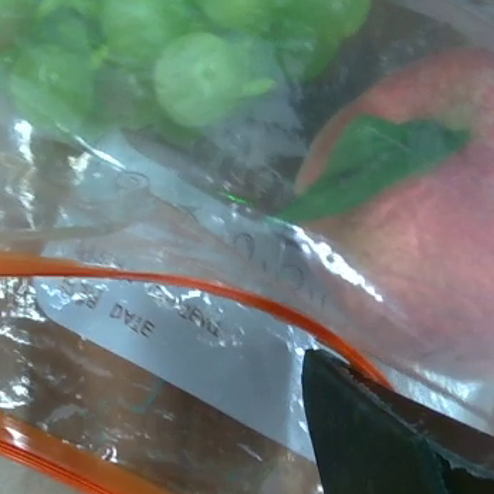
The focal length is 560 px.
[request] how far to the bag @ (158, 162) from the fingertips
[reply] It's 5.6 centimeters.
